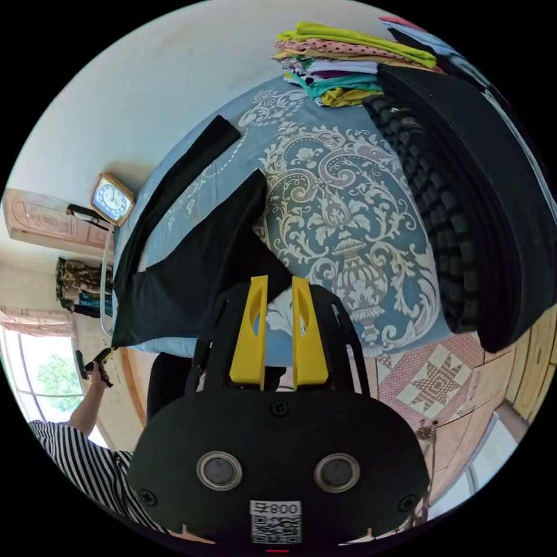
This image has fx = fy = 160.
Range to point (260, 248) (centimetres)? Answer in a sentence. The range from the camera to point (260, 248) is 24.4cm.
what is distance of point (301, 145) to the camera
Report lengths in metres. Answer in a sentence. From the lens, point (301, 145) is about 0.233m away.
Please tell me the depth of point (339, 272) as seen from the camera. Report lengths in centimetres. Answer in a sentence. The depth of point (339, 272) is 19.0cm.
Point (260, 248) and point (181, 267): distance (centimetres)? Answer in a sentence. distance from point (260, 248) to point (181, 267) is roughly 21.4cm
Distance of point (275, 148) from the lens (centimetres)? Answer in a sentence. Point (275, 148) appears at a camera distance of 25.9cm.
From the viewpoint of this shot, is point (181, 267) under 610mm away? yes
